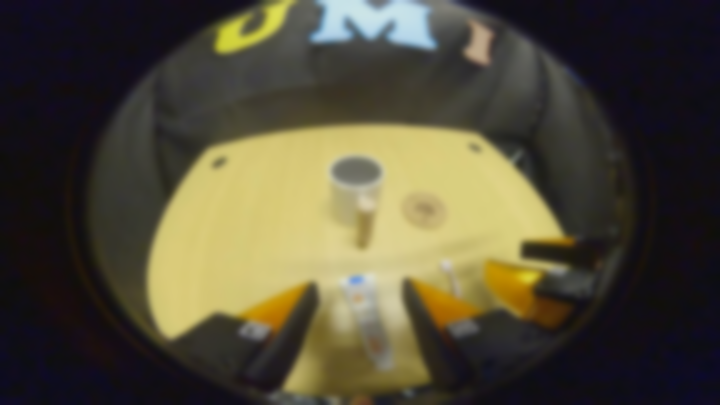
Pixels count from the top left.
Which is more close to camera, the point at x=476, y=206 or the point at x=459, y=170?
The point at x=476, y=206
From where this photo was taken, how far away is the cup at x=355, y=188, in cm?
21.3 cm
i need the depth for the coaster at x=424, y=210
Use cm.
31.3 cm
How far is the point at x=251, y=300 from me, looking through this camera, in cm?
19.1 cm
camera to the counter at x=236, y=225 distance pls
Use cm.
27.1 cm
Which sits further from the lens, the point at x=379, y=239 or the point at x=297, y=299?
The point at x=379, y=239
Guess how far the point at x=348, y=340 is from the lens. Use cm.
17.1 cm
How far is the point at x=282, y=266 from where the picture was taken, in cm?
23.2 cm
